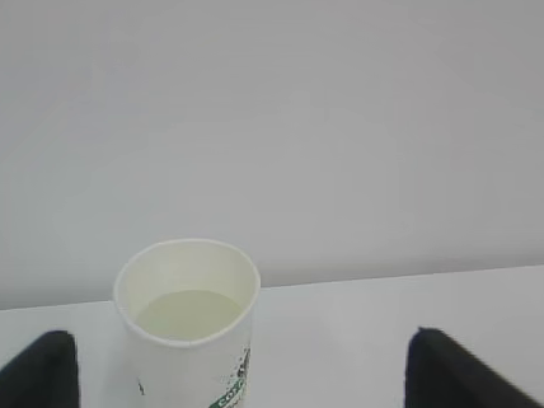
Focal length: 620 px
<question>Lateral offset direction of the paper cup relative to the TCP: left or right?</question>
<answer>left</answer>
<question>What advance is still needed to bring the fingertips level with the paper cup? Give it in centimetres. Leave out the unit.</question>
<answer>15.8</answer>
